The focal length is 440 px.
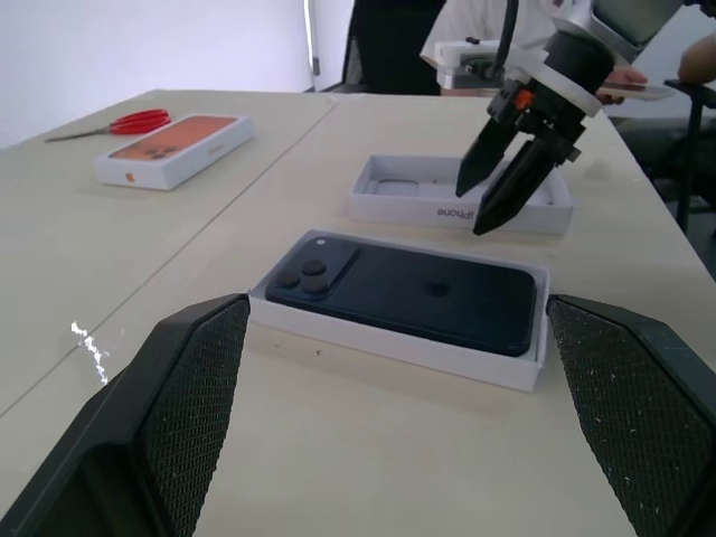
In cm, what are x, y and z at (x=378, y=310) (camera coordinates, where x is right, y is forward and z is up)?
(1.2, 24.8, -2.4)

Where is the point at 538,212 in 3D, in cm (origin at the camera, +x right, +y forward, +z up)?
(14.2, 34.5, 4.5)

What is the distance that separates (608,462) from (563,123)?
256mm

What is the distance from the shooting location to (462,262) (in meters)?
0.284

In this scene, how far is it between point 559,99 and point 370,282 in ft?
0.549

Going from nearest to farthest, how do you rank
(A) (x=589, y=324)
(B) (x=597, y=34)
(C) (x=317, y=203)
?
(A) (x=589, y=324) → (B) (x=597, y=34) → (C) (x=317, y=203)

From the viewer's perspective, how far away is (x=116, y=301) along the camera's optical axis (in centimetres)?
30.2

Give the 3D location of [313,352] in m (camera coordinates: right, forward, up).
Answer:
(-0.025, 0.254, -0.049)

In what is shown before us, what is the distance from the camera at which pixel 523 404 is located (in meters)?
0.217

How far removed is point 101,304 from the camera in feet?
0.981

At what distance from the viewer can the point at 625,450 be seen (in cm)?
7.4

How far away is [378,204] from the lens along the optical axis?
0.367 metres

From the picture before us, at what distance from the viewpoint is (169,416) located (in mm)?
64

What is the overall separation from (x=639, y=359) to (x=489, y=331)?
0.161 metres

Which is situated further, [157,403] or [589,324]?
[589,324]

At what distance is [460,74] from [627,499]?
26.8 centimetres

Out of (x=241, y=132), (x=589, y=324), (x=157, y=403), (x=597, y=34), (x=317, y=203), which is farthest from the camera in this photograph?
(x=241, y=132)

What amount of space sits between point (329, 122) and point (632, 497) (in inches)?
23.69

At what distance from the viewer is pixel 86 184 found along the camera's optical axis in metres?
0.473

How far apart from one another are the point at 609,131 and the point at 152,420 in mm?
615

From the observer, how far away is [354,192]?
15.14 inches

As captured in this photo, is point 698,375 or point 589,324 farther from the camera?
point 589,324
